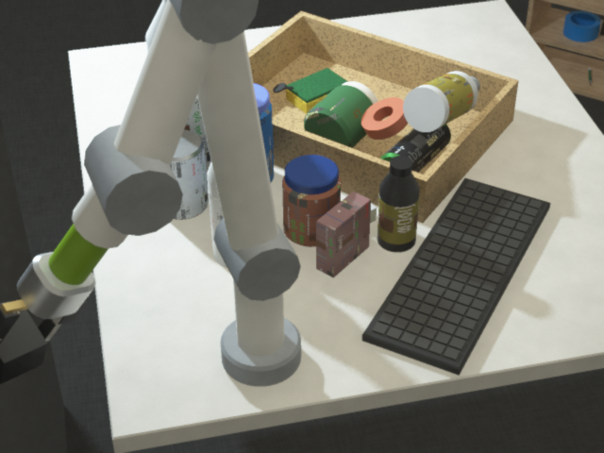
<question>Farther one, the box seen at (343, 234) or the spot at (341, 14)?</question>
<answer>The spot at (341, 14).</answer>
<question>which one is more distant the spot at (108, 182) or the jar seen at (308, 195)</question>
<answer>The jar seen at (308, 195).</answer>
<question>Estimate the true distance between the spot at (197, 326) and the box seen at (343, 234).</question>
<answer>~0.2 m.</answer>
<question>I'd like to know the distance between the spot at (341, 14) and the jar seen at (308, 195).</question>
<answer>~2.5 m.</answer>
